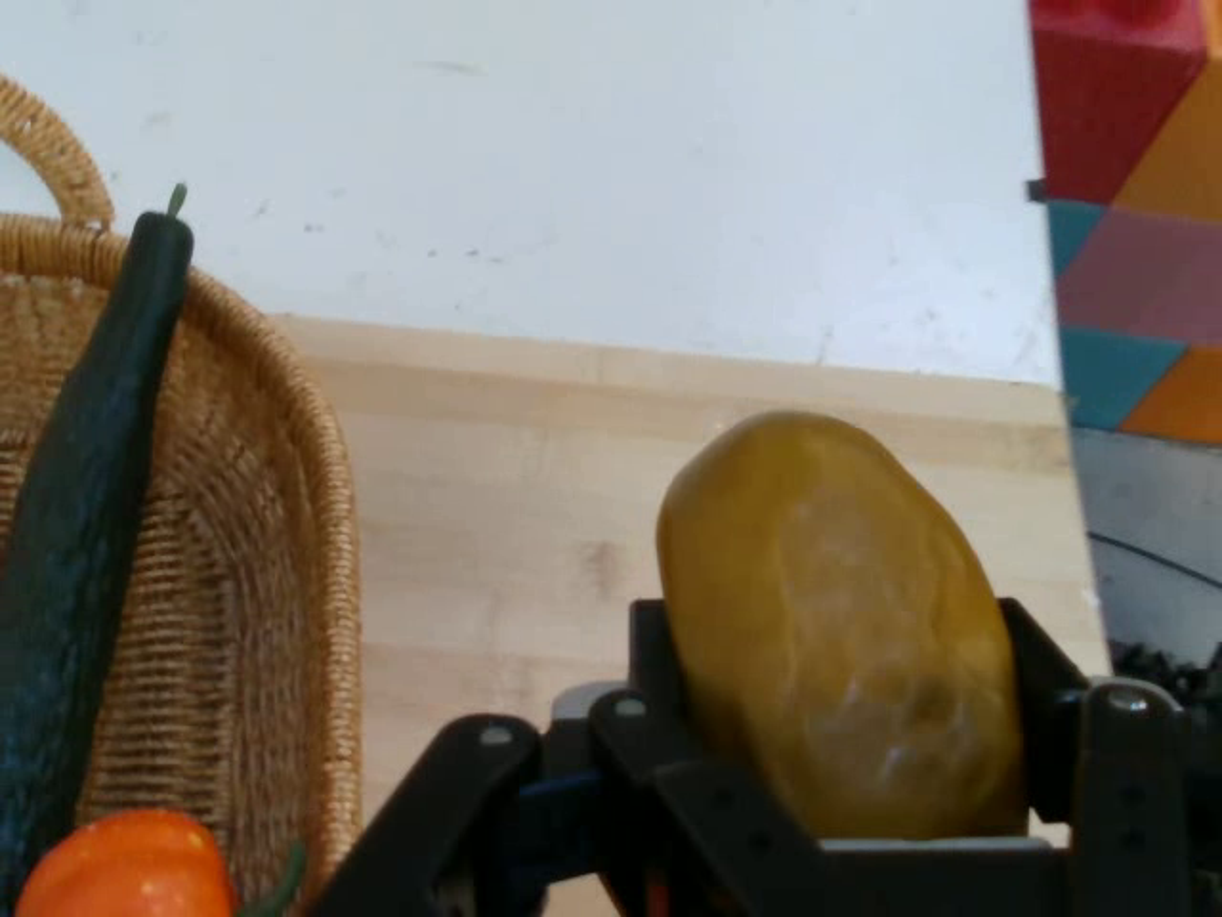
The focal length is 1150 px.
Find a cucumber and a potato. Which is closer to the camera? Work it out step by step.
Cucumber: at (88, 514), depth ≈ 34.2 cm
Potato: at (841, 633), depth ≈ 14.9 cm
Depths: 14.9 < 34.2
Closer to the camera: potato
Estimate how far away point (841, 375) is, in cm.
49.4
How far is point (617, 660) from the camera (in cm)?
41.4
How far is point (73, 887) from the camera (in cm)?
28.1
